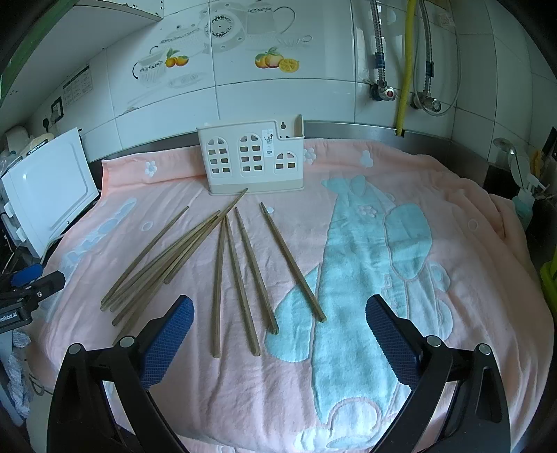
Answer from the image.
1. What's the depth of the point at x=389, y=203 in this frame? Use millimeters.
around 366 mm
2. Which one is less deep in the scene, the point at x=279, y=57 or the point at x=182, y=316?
the point at x=182, y=316
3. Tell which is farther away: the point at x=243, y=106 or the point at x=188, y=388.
the point at x=243, y=106
